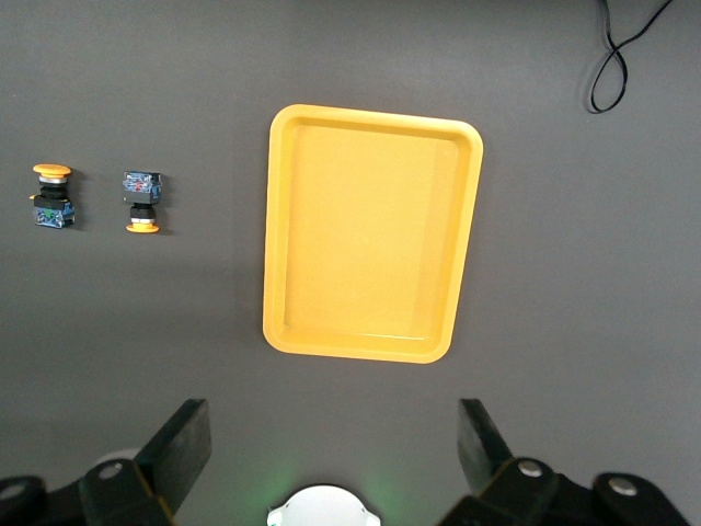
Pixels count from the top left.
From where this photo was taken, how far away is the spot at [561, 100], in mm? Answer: 540 mm
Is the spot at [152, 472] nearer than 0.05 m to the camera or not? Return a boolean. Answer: false
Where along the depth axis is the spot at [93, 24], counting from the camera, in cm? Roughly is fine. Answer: 51 cm
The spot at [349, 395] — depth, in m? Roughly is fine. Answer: 0.66 m
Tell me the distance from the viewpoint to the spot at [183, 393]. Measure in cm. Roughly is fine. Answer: 66 cm
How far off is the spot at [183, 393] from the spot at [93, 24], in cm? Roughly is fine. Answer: 52 cm
